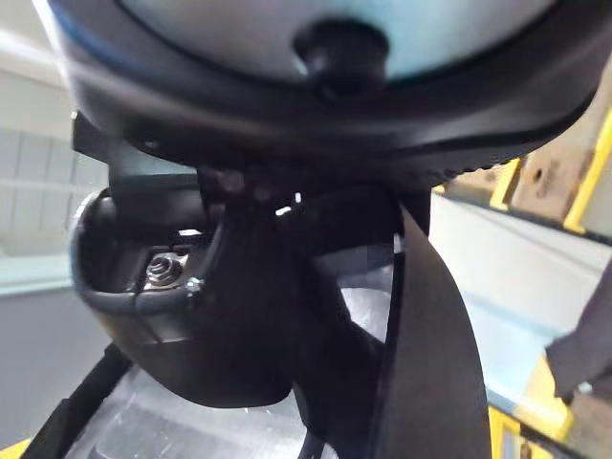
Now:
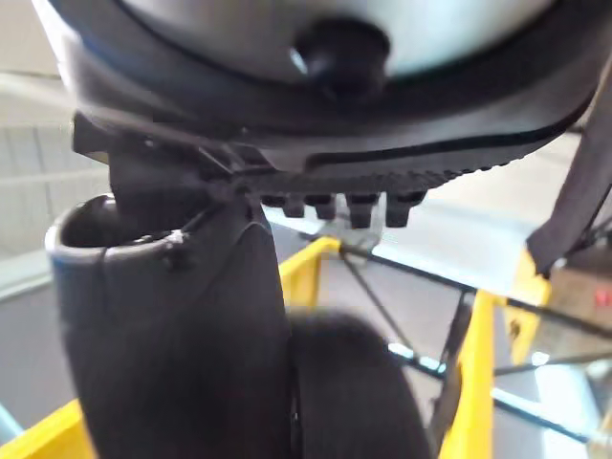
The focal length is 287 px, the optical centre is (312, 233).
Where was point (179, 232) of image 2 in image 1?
moved
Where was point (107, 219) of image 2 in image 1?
moved
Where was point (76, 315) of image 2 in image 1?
moved
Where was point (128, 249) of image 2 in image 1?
moved
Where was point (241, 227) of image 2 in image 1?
moved
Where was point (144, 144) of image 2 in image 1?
on the gripper
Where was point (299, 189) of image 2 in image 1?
moved
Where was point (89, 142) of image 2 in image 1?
on the gripper
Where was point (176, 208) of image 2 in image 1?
moved
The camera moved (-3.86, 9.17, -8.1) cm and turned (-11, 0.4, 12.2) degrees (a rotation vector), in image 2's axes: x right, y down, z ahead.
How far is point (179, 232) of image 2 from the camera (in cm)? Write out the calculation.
Same point in image 1: it moved, so can't triangulate
Depth by eye ≈ 6.3 cm
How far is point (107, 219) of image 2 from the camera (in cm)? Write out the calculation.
Same point in image 1: it moved, so can't triangulate
Depth by eye ≈ 6.7 cm
